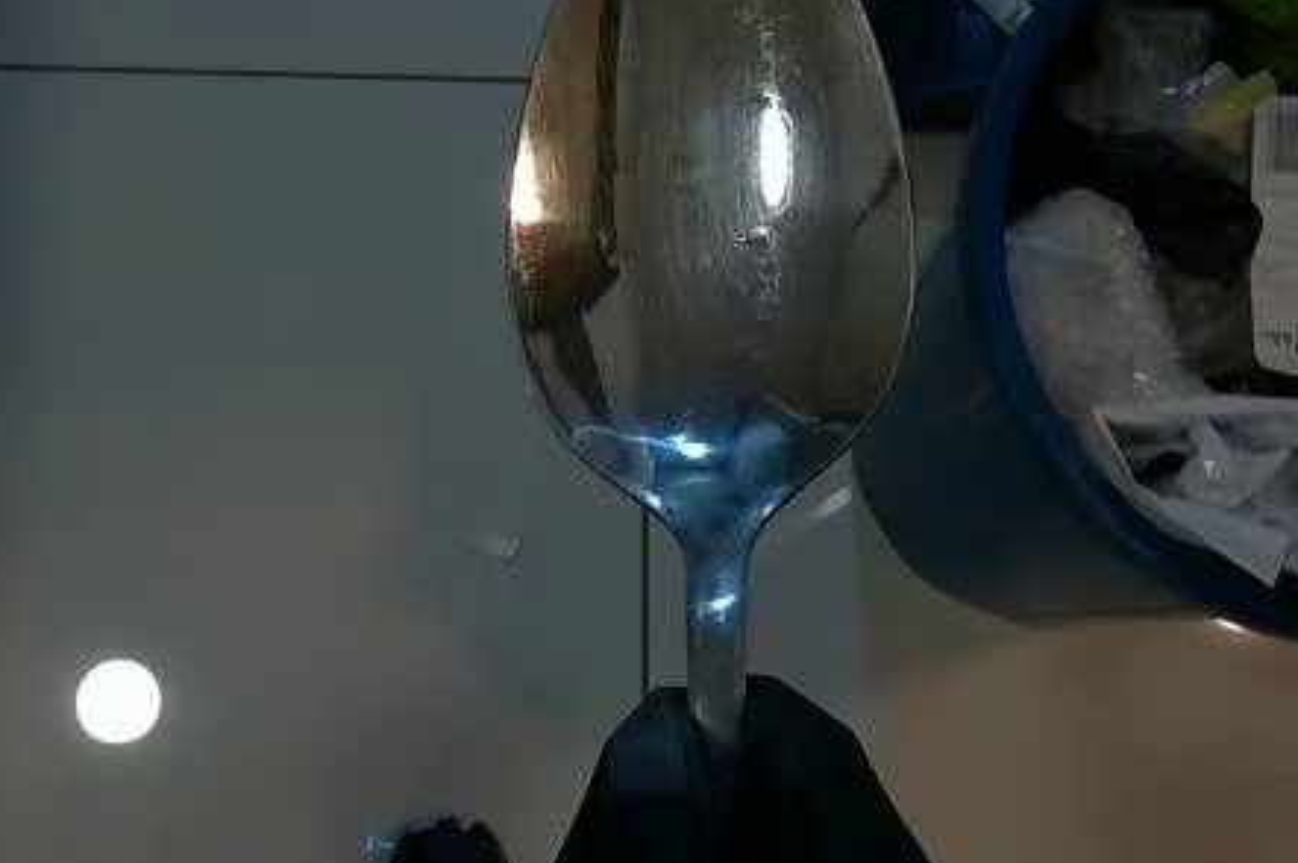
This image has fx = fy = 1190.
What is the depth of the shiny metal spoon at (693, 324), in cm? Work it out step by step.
Real size ~ 3.9 cm
Endpoints: (521, 324), (905, 324)
Size in the image = 905 - 521 = 384 px
Depth = focal length * real size / size in the image = 1190 * 3.9 / 384 = 12.1 cm
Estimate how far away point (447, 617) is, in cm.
65.0
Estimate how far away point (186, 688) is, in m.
0.64
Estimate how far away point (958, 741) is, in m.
0.66
